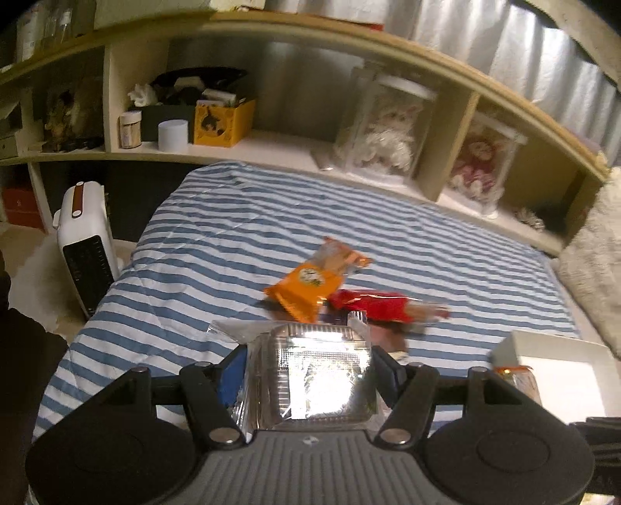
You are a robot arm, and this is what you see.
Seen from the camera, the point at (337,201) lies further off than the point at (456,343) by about 0.134 metres.
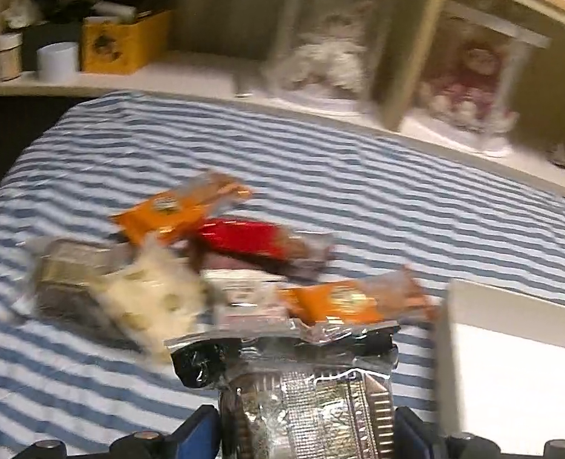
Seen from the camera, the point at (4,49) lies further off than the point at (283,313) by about 0.276 metres.
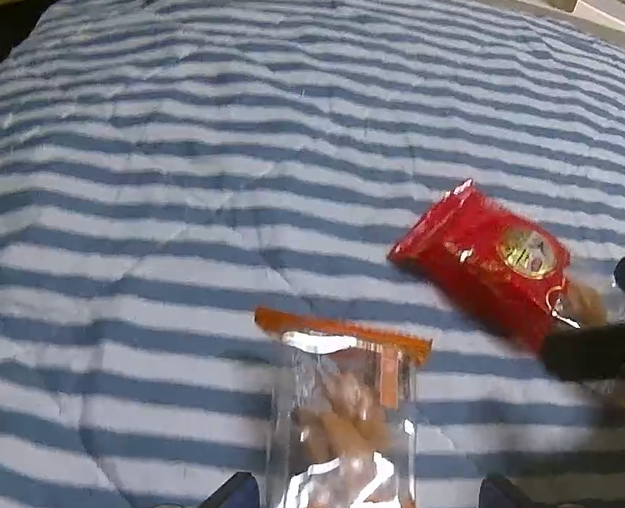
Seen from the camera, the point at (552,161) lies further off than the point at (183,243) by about 0.081 metres.
